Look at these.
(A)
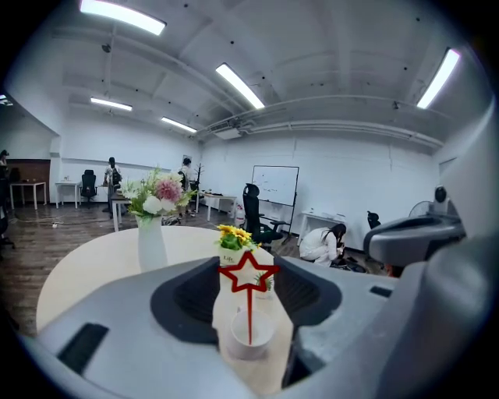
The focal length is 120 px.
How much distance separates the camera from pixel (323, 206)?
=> approximately 2.51 metres
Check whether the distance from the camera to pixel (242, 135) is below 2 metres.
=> no
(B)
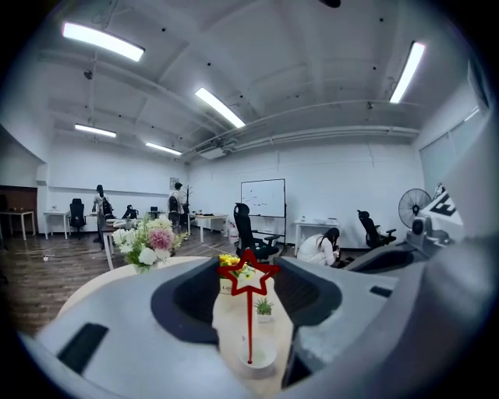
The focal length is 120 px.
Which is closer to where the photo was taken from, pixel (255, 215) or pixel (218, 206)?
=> pixel (255, 215)
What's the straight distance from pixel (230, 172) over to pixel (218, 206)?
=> approximately 1.28 metres
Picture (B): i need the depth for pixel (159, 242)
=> approximately 0.25 metres
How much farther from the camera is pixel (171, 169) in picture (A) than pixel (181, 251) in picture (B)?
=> 1.86 metres
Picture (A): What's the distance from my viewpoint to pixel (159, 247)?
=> approximately 0.28 metres
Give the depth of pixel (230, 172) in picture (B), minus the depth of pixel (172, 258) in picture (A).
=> 3.55 metres
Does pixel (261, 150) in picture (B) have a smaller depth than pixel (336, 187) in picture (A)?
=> no
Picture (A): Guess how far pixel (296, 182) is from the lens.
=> approximately 2.51 metres
